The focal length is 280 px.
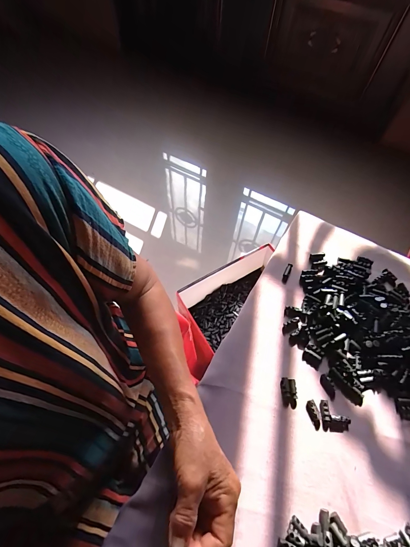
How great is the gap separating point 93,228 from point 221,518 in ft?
0.95

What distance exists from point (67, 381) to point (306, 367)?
0.30 metres

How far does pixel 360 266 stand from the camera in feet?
1.47

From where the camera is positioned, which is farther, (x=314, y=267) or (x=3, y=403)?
(x=314, y=267)

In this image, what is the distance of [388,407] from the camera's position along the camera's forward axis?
0.35 m

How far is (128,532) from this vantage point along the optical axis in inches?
11.55

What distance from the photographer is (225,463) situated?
0.893ft

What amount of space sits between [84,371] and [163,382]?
0.09 meters

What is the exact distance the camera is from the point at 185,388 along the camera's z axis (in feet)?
1.03

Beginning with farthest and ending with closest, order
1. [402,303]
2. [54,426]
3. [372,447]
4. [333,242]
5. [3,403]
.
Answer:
[333,242] → [402,303] → [372,447] → [54,426] → [3,403]

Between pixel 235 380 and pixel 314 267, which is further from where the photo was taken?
pixel 314 267

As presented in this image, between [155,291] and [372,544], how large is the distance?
0.36 m

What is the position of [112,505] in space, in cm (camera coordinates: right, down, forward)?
(-13.5, 34.0, 40.4)

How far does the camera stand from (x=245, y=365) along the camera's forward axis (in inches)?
14.92

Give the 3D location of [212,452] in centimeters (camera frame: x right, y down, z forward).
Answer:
(0.7, 17.6, 27.1)

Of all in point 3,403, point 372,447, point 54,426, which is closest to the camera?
point 3,403

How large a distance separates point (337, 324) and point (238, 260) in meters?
0.50

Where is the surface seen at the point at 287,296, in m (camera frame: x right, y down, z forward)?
(0.128, 0.036, 0.429)

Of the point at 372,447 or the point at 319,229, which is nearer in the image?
the point at 372,447

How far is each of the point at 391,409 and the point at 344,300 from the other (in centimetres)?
15.0

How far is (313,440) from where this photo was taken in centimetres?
33.8

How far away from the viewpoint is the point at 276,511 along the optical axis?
0.30m

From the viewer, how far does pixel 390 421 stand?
349mm
